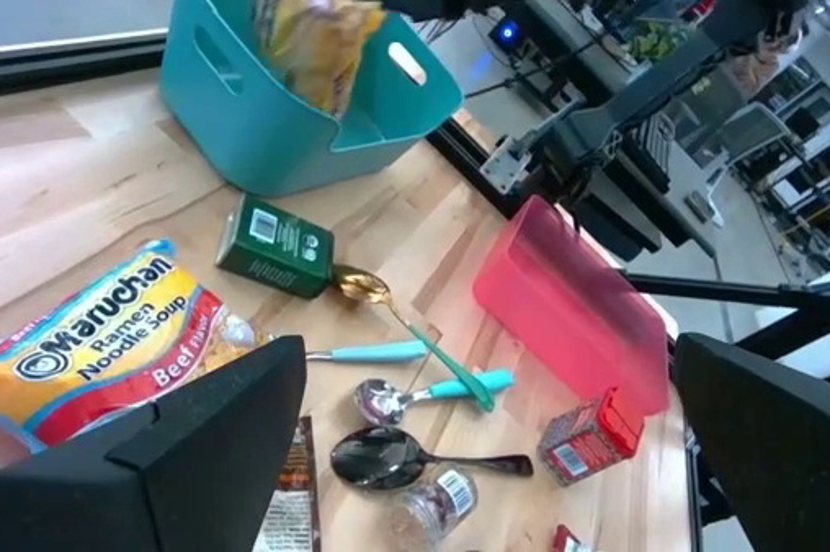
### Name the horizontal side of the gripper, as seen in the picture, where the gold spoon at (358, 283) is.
left

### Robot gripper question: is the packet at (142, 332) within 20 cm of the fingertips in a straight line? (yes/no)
no

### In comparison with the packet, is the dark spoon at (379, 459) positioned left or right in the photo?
right

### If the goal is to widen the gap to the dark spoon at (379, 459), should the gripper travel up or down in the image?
up

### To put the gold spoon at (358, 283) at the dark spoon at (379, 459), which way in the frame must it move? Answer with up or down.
down

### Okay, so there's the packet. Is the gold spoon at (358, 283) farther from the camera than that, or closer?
farther

